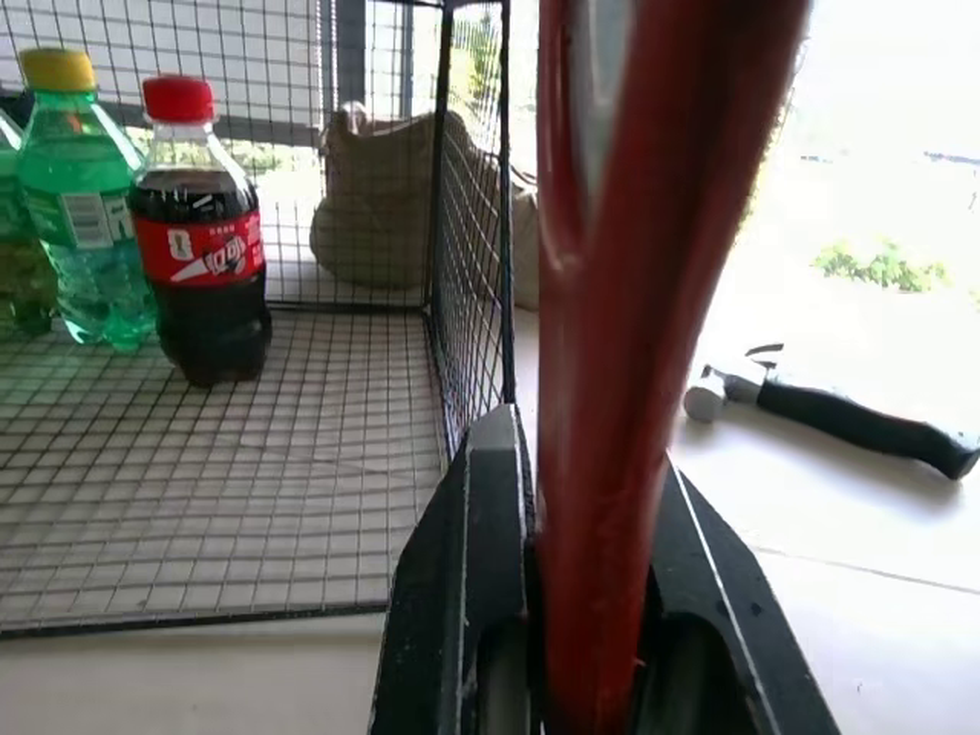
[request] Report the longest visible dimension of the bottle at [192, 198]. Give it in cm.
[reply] 15.1 cm.
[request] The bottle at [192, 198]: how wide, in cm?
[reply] 5.7 cm.
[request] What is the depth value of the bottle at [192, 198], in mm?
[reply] 280 mm.
